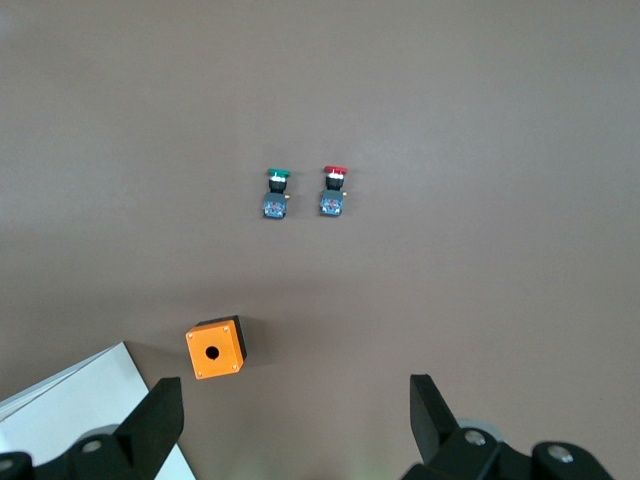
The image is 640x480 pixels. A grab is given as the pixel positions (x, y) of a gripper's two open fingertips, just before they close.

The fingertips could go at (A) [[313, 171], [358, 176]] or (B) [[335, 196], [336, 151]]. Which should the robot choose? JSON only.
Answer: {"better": "A", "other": "finger_hits_object"}

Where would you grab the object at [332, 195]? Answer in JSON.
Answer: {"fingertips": [[317, 190], [349, 193]]}

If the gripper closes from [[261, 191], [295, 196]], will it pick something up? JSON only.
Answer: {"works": true}

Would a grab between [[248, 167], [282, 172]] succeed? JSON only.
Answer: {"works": false, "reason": "finger_hits_object"}

